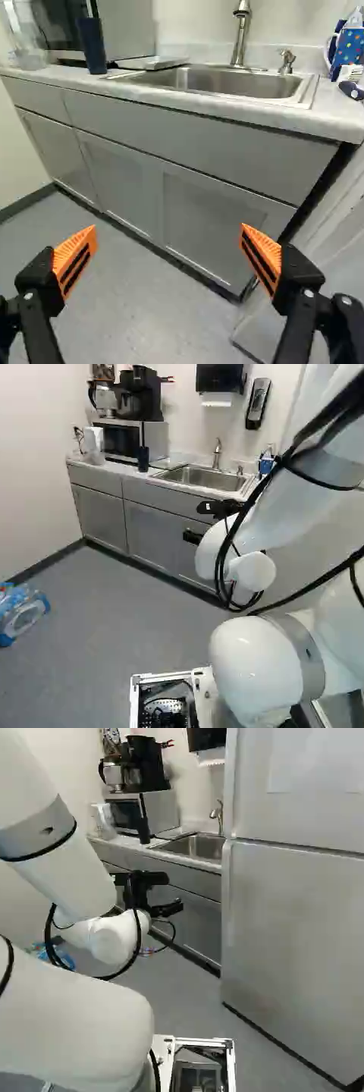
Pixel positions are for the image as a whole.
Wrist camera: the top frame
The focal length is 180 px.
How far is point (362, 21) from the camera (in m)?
0.51
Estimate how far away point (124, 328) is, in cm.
72.1
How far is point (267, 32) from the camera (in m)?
0.72
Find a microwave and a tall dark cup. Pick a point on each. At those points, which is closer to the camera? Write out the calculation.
Microwave: at (119, 33), depth ≈ 75.9 cm
Tall dark cup: at (90, 45), depth ≈ 61.0 cm
Depths: 61.0 < 75.9
Closer to the camera: tall dark cup
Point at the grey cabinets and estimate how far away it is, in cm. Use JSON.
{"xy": [119, 170], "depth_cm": 76.7}
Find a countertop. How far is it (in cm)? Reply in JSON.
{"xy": [334, 114], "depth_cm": 31.3}
